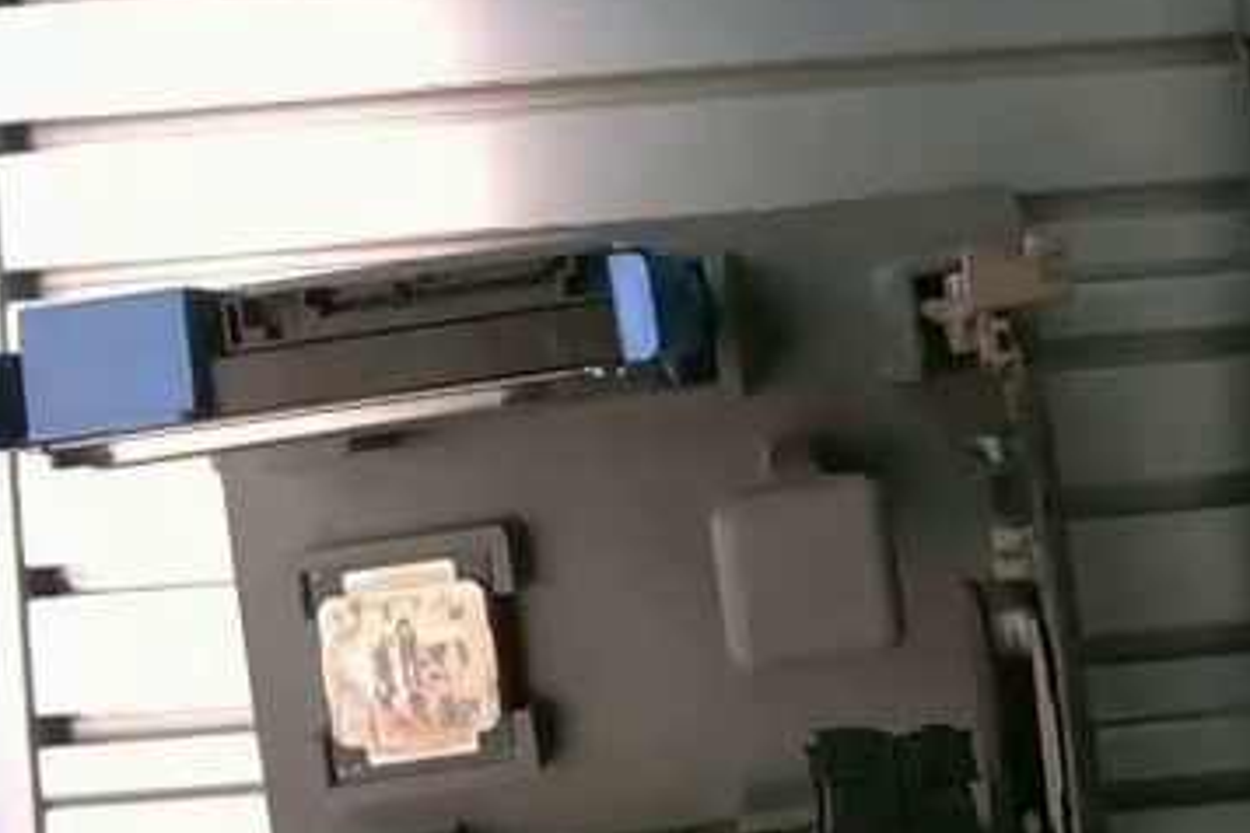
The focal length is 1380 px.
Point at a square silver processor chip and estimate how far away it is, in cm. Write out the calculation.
Position in the image: (407, 642)
Endpoints: (395, 564), (424, 758)
Size in pixels = sqrt((424 - 395)^2 + (758 - 564)^2) = 196 px
True size: about 4.9 cm
Distance = focal length * true size / size in pixels = 1380 * 4.9 / 196 = 34.5 cm
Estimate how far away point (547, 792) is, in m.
0.36
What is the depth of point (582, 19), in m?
0.37
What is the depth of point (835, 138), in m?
0.37
